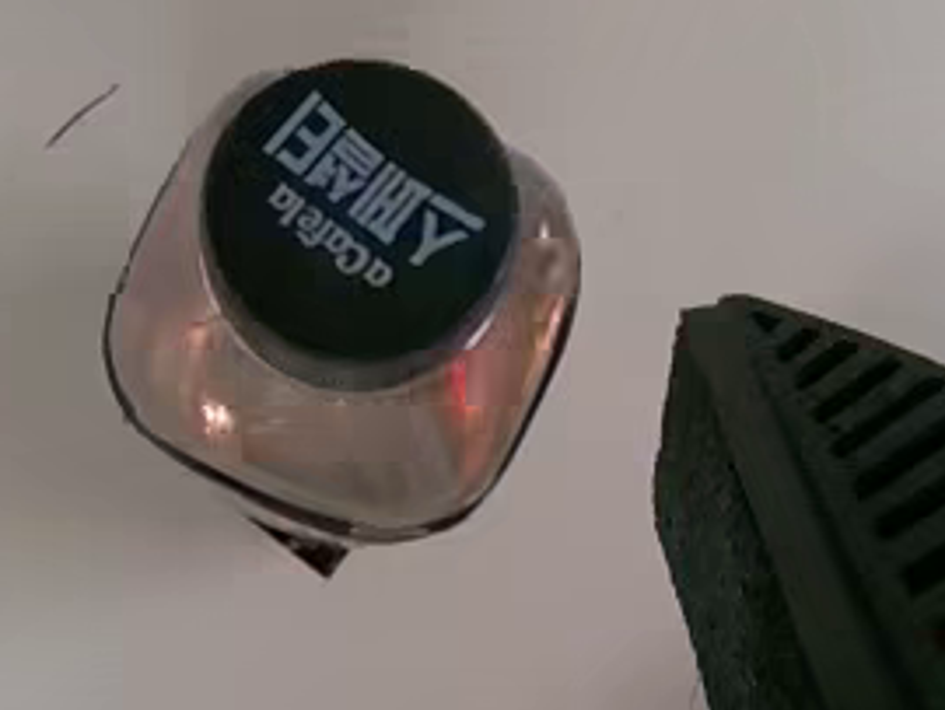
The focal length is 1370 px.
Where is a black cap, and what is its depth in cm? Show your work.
Location: (358, 183)
Endpoints: (204, 215), (516, 215)
Size in the image = 516 - 204 = 312 px
Actual size ≈ 3.6 cm
Distance from the camera = focal length · actual size / size in the image = 1370 · 3.6 / 312 = 15.8 cm
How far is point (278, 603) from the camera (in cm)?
30.9
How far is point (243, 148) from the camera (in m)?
0.157
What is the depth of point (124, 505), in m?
0.312
